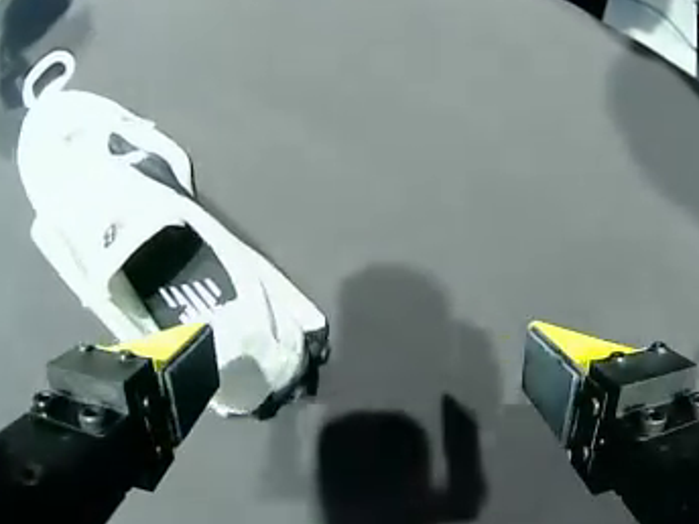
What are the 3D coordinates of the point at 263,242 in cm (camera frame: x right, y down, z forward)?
(-5.7, -1.2, 28.3)

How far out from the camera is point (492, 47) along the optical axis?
1.015 ft

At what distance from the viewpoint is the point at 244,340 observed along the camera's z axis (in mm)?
179

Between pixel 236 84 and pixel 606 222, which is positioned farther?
pixel 236 84

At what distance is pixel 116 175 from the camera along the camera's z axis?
0.20 metres

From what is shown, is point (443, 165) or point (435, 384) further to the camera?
point (443, 165)

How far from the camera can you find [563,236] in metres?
0.27

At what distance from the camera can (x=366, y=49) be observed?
0.31 meters

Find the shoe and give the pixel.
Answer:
[153, 256]

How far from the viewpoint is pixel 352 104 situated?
0.995 ft

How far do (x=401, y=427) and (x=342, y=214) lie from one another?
144 millimetres

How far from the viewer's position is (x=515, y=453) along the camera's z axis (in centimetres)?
24.4

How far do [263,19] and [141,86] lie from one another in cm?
12.3

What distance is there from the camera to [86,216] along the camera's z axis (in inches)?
7.58

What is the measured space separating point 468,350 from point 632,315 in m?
0.12

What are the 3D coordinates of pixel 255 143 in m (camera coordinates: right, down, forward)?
(-0.070, -0.084, 0.300)

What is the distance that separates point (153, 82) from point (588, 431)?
37.5cm

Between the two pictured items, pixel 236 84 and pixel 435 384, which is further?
pixel 236 84
